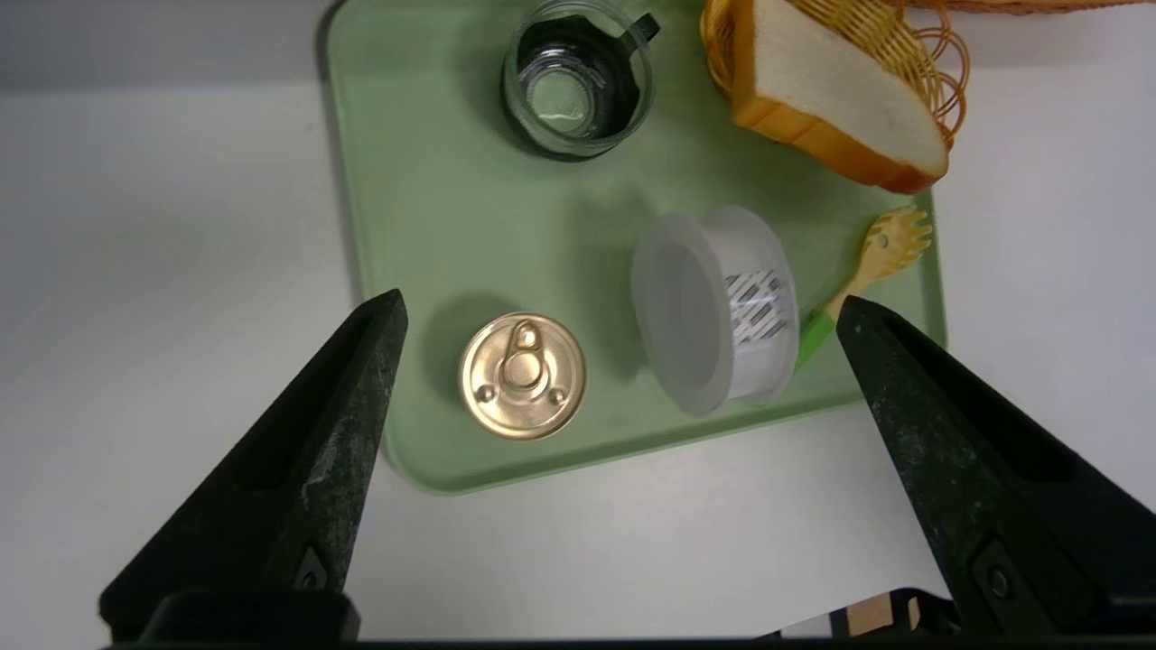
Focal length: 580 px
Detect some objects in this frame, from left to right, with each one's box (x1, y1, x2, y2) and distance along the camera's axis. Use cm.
1. green tray: [327, 0, 946, 493]; 32.1 cm
2. gold tin can: [459, 312, 586, 441]; 29.6 cm
3. glass mug: [500, 0, 658, 162]; 32.5 cm
4. wicker basket: [700, 0, 969, 148]; 35.7 cm
5. bread slice: [732, 0, 947, 194]; 29.2 cm
6. wooden fork: [795, 206, 933, 372]; 39.7 cm

